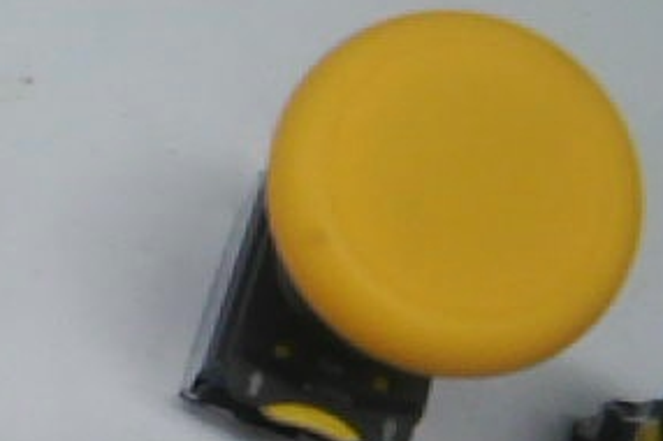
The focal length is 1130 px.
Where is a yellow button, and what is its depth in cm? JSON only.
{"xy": [455, 193], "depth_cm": 11.4}
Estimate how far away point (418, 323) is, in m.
0.11
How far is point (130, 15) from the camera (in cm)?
19.9
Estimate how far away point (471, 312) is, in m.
0.11
